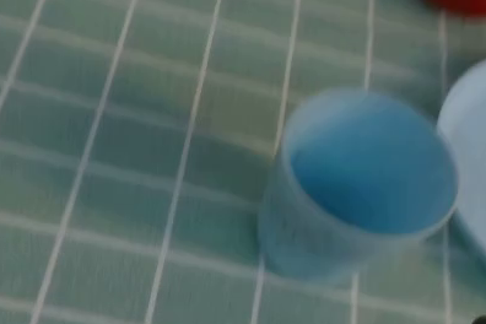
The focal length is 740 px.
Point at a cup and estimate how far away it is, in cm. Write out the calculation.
Location: (360, 184)
Opposite edges: (258, 221), (437, 133)
Apparent size = √((437 - 258)² + (221 - 133)²) = 199 px
True size ≈ 9.5 cm
Depth = focal length × true size / apparent size = 740 × 9.5 / 199 = 35.3 cm
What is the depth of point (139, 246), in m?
0.37
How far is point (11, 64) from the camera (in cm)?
41.9
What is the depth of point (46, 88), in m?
0.41
